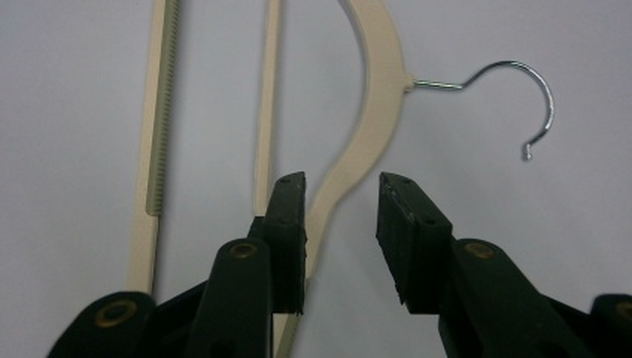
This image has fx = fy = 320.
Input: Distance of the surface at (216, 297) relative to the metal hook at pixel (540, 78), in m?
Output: Around 0.189 meters.
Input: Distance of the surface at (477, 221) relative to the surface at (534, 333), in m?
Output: Around 0.119 meters.
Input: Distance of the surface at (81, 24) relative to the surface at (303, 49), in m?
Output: Around 0.115 meters.
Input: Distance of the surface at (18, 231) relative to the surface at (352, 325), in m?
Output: Around 0.167 meters.
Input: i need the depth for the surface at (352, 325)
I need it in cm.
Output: The surface at (352, 325) sits about 15.4 centimeters away.
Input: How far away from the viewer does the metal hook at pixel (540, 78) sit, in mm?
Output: Somewhere near 168 millimeters.
